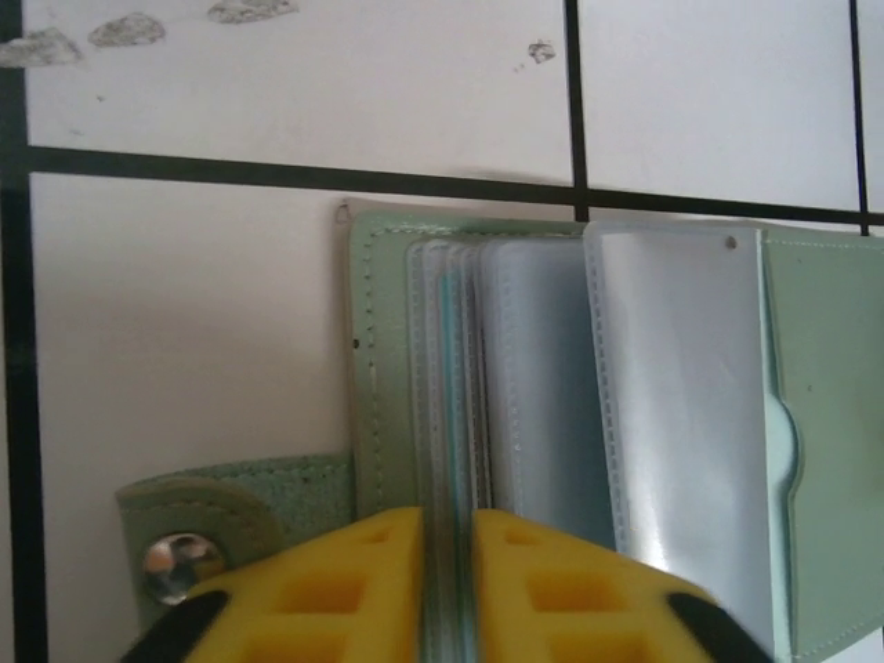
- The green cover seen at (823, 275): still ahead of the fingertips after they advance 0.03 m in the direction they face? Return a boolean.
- True
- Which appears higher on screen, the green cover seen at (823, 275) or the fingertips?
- The green cover seen at (823, 275) is higher in the camera image.
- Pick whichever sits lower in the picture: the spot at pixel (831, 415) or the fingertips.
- In the picture, the fingertips appear lower than the spot at pixel (831, 415).
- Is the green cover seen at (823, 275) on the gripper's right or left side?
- For the green cover seen at (823, 275), it's right.
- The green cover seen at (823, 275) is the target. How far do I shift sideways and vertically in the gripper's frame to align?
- You'd move 0.098 m right and 0.023 m up.
